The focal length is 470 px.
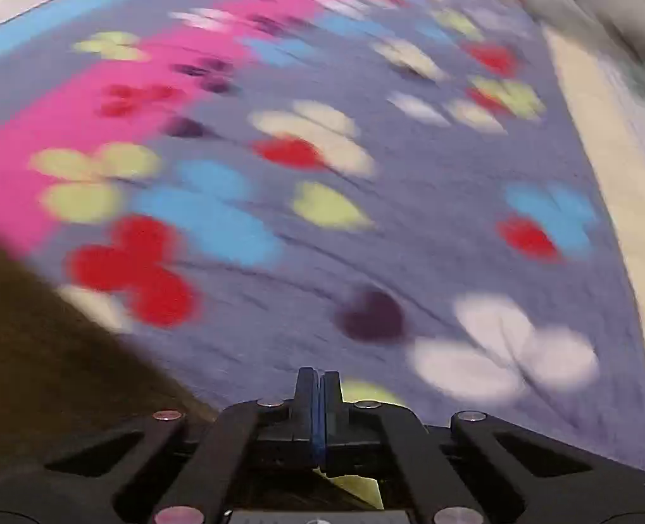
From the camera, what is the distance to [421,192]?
0.272 metres

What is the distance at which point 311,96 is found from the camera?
13.35 inches

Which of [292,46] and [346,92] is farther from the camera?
[292,46]

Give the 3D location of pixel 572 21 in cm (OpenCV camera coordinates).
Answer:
(42.6, -41.1, 65.3)

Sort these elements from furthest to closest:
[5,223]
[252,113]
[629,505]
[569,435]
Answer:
[252,113] > [5,223] > [569,435] > [629,505]

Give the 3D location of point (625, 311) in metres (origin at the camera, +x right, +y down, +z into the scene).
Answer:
(0.167, 0.026, 0.223)

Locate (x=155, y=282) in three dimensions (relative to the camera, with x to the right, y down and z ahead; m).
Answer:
(-0.070, 0.008, 0.192)

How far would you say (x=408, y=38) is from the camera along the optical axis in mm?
483

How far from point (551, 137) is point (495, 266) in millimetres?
200

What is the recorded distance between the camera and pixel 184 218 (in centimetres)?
22.3

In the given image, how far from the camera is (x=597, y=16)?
62.1cm

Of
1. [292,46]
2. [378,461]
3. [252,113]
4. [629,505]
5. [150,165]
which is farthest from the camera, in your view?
[292,46]

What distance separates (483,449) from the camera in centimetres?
7.6

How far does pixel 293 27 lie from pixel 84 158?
0.294m

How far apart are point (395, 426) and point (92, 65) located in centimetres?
37.5

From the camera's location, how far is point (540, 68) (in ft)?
1.618

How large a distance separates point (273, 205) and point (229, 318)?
7.5 cm

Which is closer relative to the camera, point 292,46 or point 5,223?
point 5,223

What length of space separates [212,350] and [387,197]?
0.136 metres

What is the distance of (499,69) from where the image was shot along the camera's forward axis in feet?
1.514

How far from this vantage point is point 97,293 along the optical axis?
0.596ft

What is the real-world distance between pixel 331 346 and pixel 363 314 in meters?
0.023

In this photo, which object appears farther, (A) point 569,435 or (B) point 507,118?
(B) point 507,118
